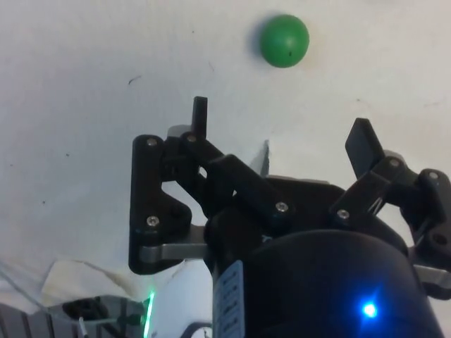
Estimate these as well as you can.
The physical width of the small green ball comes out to 1.6 inches.
